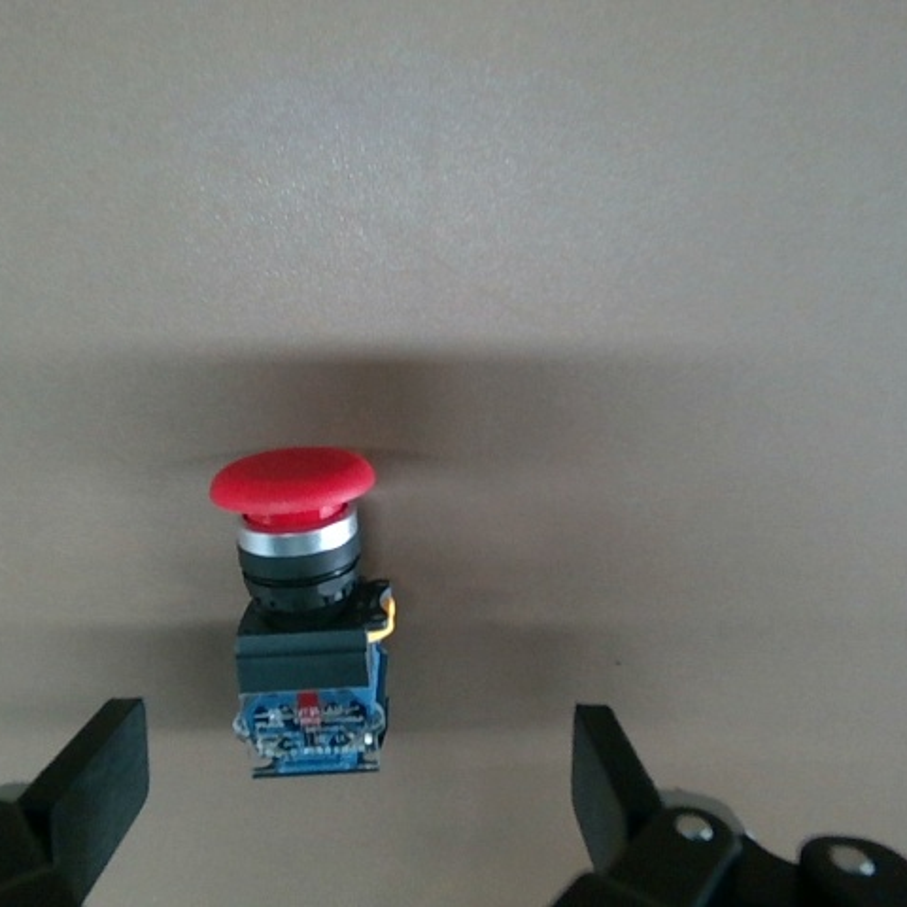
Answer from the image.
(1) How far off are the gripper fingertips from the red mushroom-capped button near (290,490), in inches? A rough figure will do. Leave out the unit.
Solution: 2
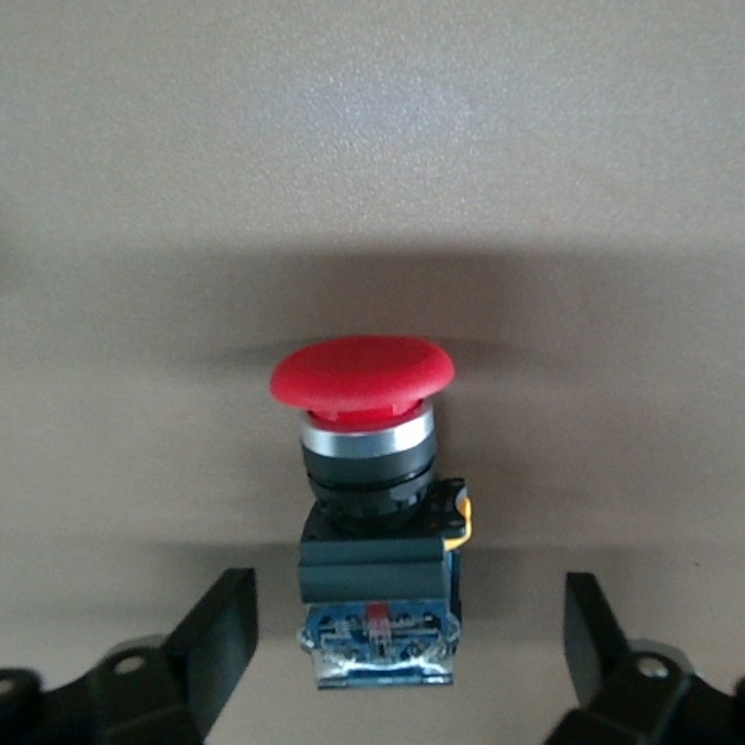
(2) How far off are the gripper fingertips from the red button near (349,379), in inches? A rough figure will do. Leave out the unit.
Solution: 3
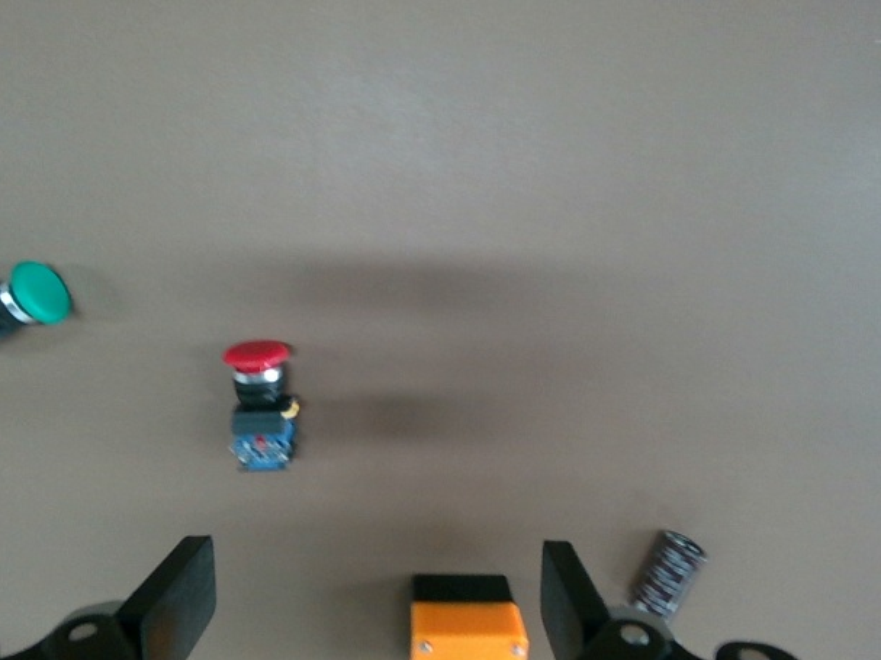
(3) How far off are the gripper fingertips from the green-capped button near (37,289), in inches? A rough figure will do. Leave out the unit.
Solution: 11
